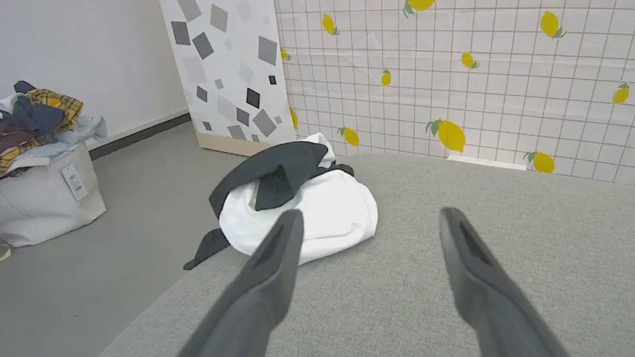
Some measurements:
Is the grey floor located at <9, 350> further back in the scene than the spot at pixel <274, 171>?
Yes.
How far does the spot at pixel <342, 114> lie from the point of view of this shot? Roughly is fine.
121 cm.
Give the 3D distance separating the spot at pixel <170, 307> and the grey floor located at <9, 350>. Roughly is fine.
79 cm.
